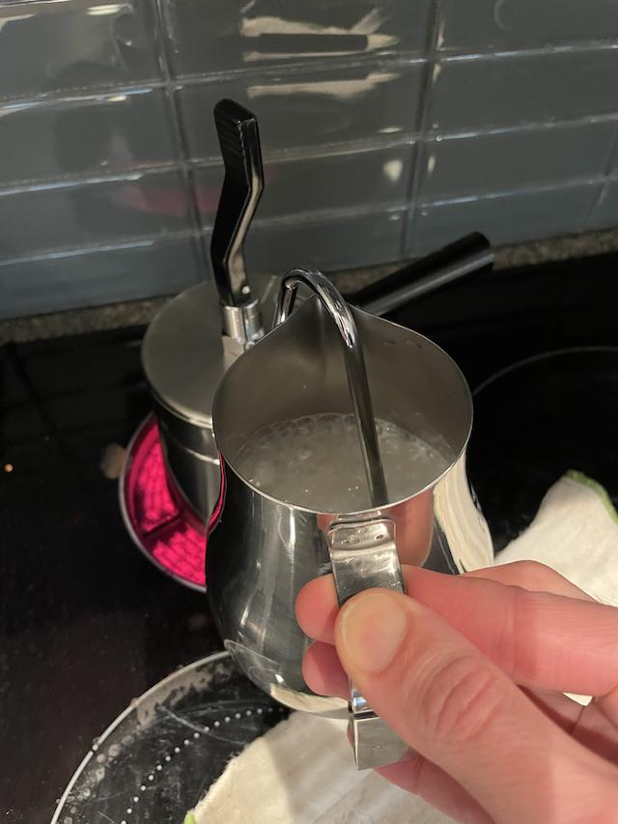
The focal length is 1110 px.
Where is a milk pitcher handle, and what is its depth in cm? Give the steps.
Location: (352, 577)
Endpoints: (362, 523), (374, 766)
Apparent size = sqrt((374 - 362)**2 + (766 - 523)**2) = 243 px
Real size ~ 7.2 cm
Depth = focal length * real size / apparent size = 1110 * 7.2 / 243 = 32.9 cm
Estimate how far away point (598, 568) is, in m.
0.448
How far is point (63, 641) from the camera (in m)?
0.433
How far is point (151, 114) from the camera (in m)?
0.456
